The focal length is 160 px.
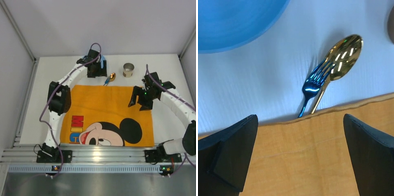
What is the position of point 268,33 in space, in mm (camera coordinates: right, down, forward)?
(-32, -75, 187)

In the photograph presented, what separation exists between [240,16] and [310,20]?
0.267ft

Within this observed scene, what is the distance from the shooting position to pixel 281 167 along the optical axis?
9.30 inches

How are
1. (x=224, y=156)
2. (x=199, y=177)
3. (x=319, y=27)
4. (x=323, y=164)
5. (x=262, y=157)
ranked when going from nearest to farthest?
1. (x=199, y=177)
2. (x=224, y=156)
3. (x=319, y=27)
4. (x=262, y=157)
5. (x=323, y=164)

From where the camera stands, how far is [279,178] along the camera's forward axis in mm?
241

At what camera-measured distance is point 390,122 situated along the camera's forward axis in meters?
0.269

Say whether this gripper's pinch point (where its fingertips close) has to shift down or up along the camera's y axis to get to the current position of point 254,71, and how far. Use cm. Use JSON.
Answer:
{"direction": "up", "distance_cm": 5.1}

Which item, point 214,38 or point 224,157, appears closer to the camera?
point 224,157

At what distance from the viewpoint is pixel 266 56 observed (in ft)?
0.632

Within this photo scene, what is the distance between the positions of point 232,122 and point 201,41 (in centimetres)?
9.9

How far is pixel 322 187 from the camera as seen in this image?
0.267 metres

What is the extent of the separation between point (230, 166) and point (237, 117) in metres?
0.117

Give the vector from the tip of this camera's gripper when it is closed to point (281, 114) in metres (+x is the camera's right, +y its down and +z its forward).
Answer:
(-0.023, 0.004, 0.069)

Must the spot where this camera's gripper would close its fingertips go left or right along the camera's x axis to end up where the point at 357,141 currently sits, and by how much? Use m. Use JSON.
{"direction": "right", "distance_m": 0.040}

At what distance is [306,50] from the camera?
0.203 meters

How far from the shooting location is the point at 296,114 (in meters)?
0.223

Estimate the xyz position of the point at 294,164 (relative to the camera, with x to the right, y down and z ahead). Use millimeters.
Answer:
(-3, 100, 241)

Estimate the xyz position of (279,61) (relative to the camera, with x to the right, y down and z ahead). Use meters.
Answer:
(-0.021, -0.045, 0.198)

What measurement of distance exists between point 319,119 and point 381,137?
14.5 centimetres

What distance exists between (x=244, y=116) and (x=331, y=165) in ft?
0.531

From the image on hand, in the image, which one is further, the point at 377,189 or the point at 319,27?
the point at 319,27

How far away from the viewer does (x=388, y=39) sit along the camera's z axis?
22.8 centimetres

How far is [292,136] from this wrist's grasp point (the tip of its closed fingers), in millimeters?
85

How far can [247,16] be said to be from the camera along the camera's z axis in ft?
0.562

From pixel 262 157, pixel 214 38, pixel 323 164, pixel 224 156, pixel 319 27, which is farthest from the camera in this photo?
pixel 323 164

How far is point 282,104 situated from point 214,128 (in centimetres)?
9.1

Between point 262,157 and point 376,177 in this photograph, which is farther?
point 262,157
